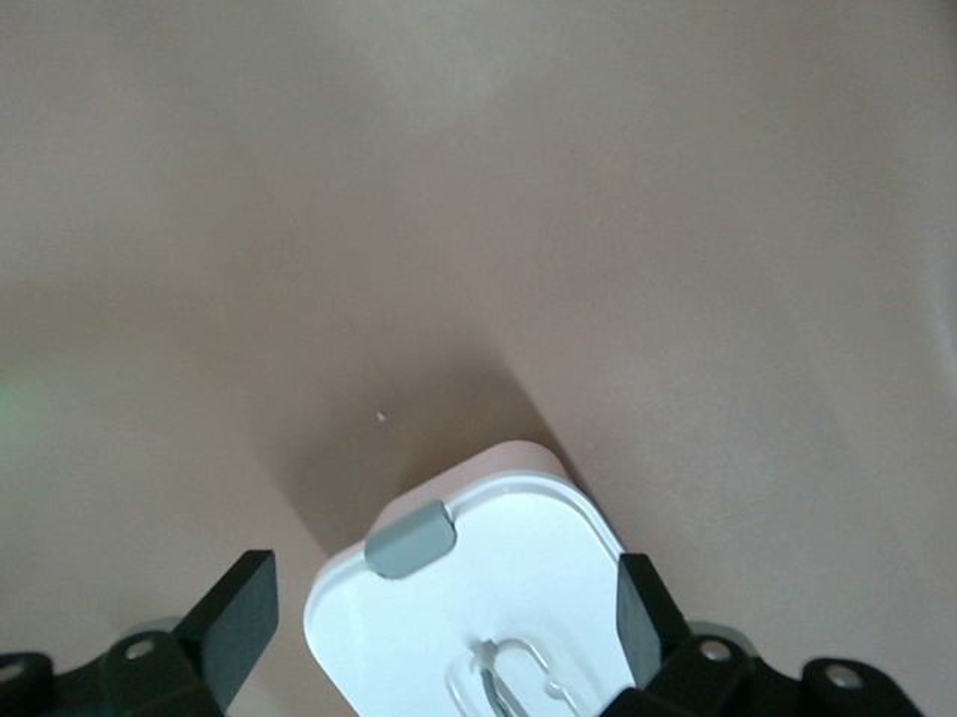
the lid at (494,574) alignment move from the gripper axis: right by 18 millimeters; down by 104 millimeters
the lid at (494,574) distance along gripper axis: 231 millimeters
